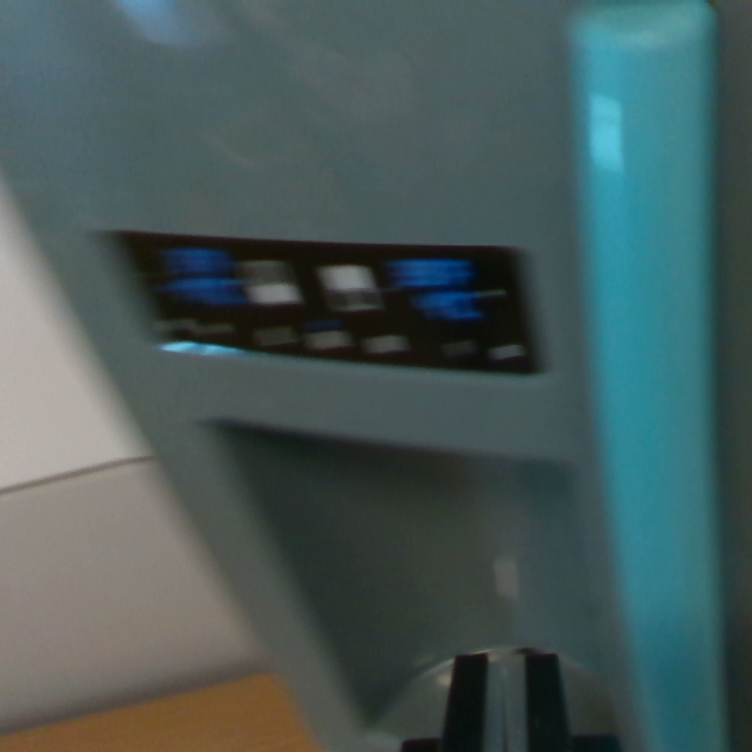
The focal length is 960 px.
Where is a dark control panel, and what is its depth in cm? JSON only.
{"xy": [330, 300], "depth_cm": 17.9}
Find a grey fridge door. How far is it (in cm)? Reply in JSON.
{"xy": [345, 144], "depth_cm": 15.5}
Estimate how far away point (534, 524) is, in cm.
27.2
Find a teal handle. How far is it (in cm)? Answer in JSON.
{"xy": [648, 380], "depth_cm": 14.8}
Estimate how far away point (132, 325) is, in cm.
20.2
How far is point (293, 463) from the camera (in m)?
0.242
